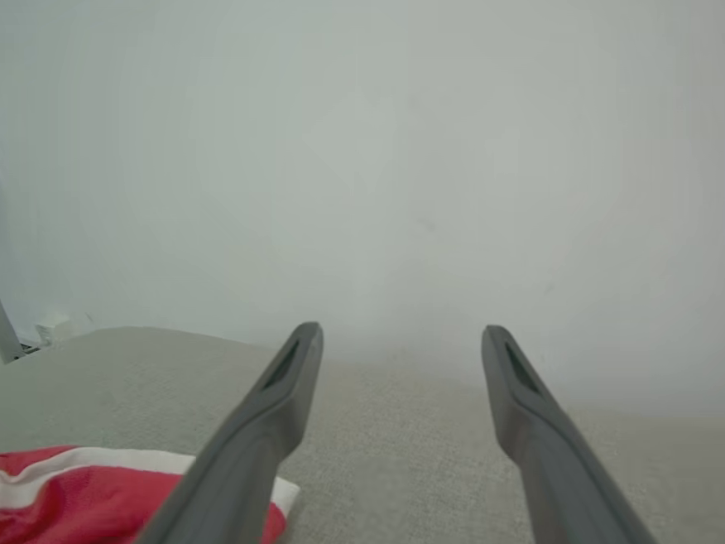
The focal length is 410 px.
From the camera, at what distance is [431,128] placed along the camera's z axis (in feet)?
1.633

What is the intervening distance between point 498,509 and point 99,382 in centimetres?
37.9

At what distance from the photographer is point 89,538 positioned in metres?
0.209

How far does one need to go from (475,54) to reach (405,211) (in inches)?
8.10

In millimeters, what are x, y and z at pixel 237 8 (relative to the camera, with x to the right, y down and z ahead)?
(-171, -361, 570)

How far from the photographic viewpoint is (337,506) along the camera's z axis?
23.8 cm

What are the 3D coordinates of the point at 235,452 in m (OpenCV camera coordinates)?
(-0.022, 0.031, 0.072)

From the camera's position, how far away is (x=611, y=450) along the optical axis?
0.269 m

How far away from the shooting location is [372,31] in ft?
1.617

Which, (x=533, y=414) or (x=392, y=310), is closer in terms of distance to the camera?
(x=533, y=414)

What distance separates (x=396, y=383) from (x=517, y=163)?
0.951 feet

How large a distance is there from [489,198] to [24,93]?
0.949 m

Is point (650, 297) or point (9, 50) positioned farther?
point (9, 50)

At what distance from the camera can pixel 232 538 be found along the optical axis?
63 millimetres

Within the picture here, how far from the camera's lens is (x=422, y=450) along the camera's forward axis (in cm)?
28.0

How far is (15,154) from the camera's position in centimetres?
94.9

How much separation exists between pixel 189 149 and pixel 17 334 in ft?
2.320

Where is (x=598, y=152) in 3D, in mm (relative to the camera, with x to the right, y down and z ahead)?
(257, -131, 419)

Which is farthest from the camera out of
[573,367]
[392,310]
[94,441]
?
[392,310]

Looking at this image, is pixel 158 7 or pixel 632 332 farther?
pixel 158 7

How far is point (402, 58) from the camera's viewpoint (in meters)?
0.486

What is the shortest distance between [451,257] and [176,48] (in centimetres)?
52.3

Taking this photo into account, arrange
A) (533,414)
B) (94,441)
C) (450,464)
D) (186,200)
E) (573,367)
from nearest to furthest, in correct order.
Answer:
(533,414), (450,464), (94,441), (573,367), (186,200)
